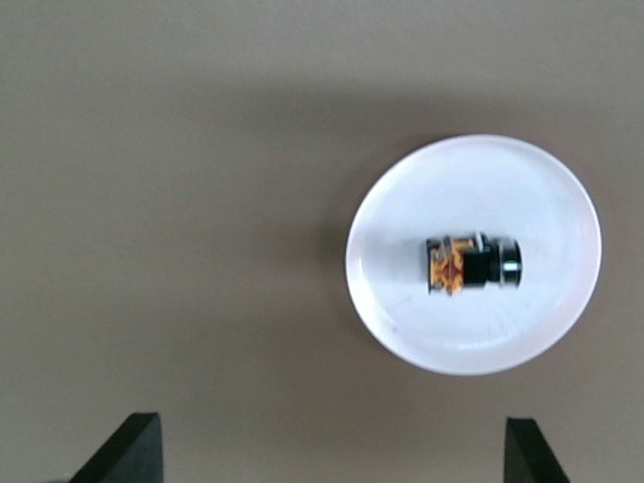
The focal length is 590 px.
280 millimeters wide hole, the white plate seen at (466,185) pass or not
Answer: yep
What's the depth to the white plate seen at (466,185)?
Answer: 0.423 meters
